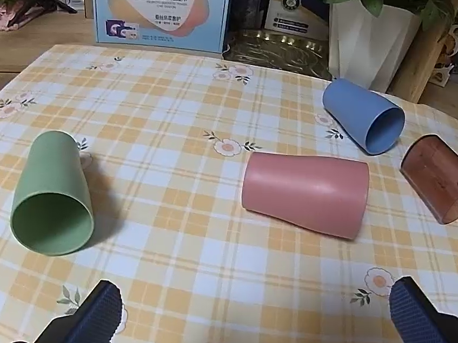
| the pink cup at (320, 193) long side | 10.4 centimetres |
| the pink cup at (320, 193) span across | 6.1 centimetres |
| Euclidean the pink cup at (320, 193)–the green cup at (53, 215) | 23.4 centimetres |
